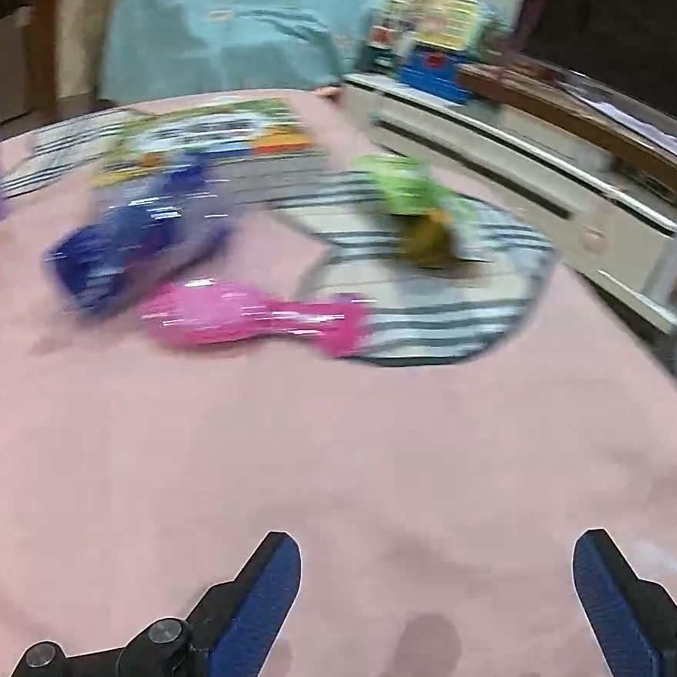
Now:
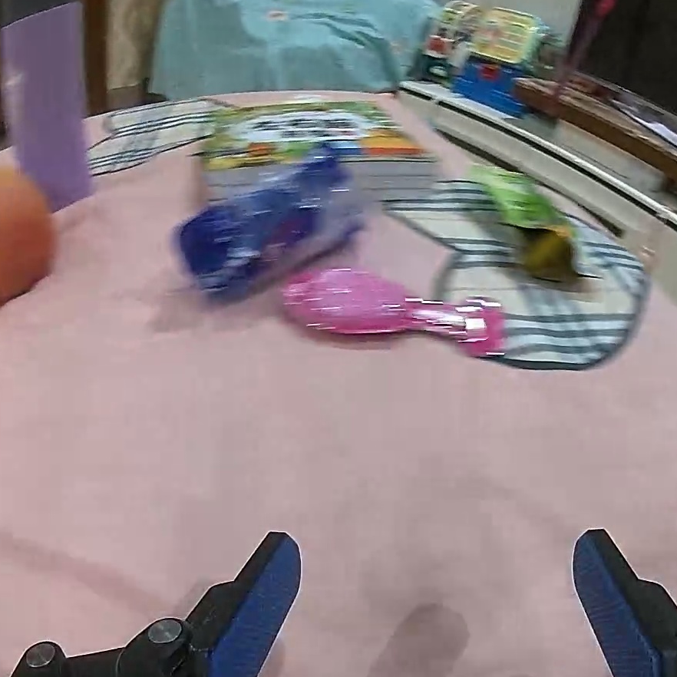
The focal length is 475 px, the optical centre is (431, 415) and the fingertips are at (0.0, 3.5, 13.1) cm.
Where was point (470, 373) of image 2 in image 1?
[323, 376]
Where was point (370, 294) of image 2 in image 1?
[228, 300]
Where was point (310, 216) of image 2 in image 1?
[168, 226]
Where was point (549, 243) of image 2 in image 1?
[429, 229]
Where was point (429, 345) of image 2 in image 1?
[287, 349]
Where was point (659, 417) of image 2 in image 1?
[546, 412]
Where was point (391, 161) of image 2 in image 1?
[277, 159]
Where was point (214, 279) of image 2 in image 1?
[88, 298]
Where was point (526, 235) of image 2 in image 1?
[406, 222]
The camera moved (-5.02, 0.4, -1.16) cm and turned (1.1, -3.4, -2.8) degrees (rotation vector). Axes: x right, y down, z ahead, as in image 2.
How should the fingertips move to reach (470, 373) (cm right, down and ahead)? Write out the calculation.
Match in image 1: (323, 376)
Lens distortion: small
Without the rotation = (323, 376) rotated by (-1.1, 3.4, 2.8) degrees = (354, 381)
Parallax in x = 354 − 470 = -116 px
Pixels from centre = 354 − 431 = -77 px
Depth = (focal length × move right − pixels from centre × move ahead) / parallax = (475 × (-5.02) − (-77) × (-1.16)) / (-116) = (-2384.5 − 89.32) / (-116) = -2473.82 / (-116) = 21.3 cm
Right of the camera = (x − centre x) × depth / focal length = (470 − 431) × 21.3 / 475 = 1.7 cm
Down from the camera = (y − centre y) × depth / focal length = (373 − 415) × 21.3 / 475 = -1.9 cm
Offset = (right, down, depth) − fingertips = (1.7, -1.9, 21.3) − (0.0, 3.5, 13.1) = (1.7, -5.4, 8.2) cm
Between the fingers? no
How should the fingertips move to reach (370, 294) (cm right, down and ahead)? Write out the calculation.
Match in image 1: (228, 300)
Lens distortion: too large to triangulate
Depth ≈ 21.7 cm
Right of the camera ≈ -2.9 cm
Down from the camera ≈ -5.7 cm
Offset = (right, down, depth) − fingertips = (-2.9, -5.7, 21.7) − (0.0, 3.5, 13.1) = (-2.9, -9.2, 8.6) cm
Between the fingers? no
